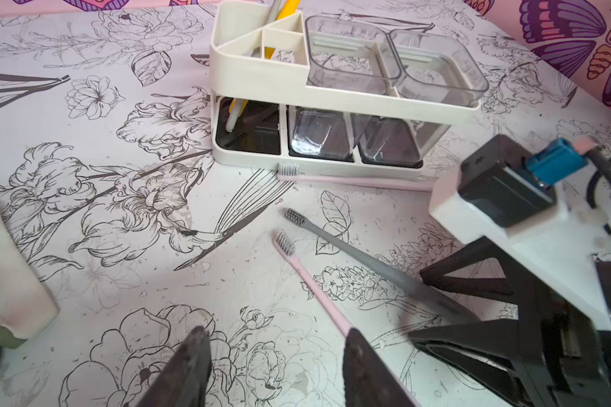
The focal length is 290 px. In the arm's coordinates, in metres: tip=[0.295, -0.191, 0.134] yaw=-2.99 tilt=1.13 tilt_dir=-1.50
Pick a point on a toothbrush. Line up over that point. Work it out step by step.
Toothbrush: at (431, 297)
Spot straight below the gripper: (248, 380)
Error right in the image ~ 0.151 m
Error up in the image ~ 0.057 m
Image right, in the arm's axes = (cos(yaw), sin(yaw)) = (cos(-2.99), sin(-2.99)) = (-0.989, -0.151)
Image up, in the arm's axes = (-sin(yaw), cos(yaw)) = (0.151, -0.989)
Move = error right * image right + error up * image up = 0.151 * (-0.989, -0.151) + 0.057 * (0.151, -0.989) = (-0.141, -0.079) m
Target = tip + move = (0.295, -0.191) + (-0.141, -0.079) = (0.154, -0.270) m
Distance to move = sqrt((-0.141)**2 + (-0.079)**2) = 0.162 m
Lined up before the move (within 0.02 m)? 0.162 >= 0.02, so no
